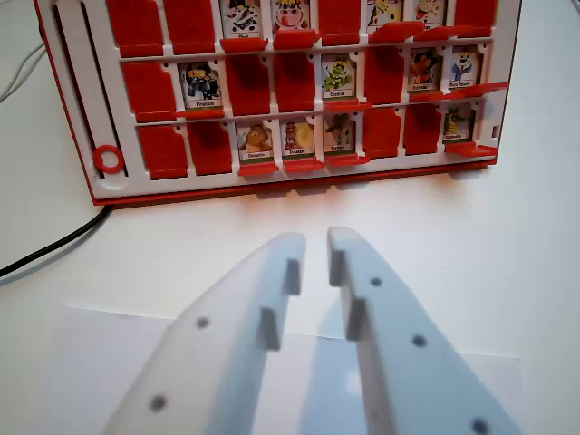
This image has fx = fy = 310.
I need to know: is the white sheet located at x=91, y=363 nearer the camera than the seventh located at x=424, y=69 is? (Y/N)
Y.
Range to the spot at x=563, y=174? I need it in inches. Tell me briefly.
10.4 inches or so.
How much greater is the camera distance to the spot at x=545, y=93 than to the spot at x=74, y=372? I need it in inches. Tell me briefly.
I'd say 4.3 inches.
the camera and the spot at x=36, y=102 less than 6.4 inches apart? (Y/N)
N.
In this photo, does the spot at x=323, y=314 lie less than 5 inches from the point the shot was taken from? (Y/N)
N.
